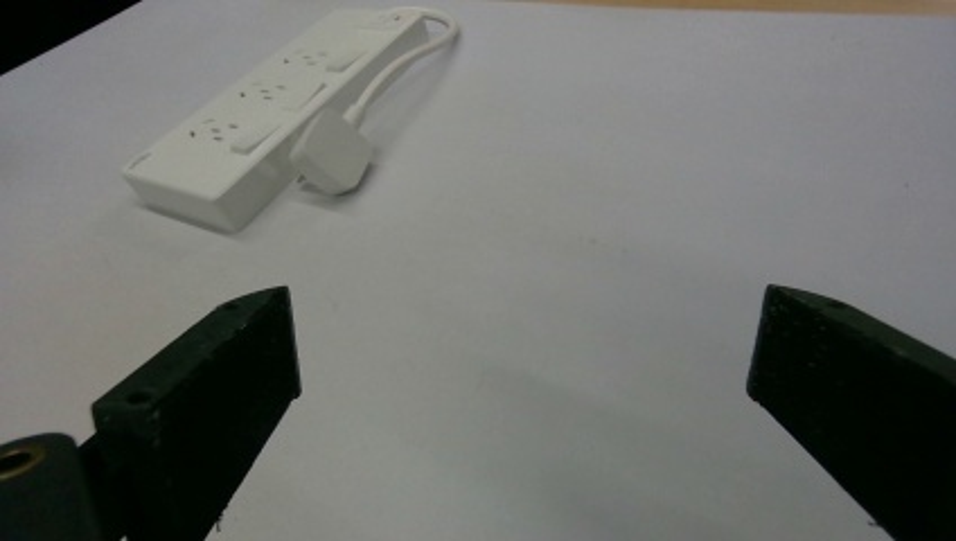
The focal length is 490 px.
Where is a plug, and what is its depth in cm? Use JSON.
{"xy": [330, 154], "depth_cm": 25.5}
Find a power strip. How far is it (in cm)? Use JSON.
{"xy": [213, 170], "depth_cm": 26.4}
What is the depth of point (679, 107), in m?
0.28
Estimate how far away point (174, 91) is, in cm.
40.0
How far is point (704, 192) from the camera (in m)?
0.23
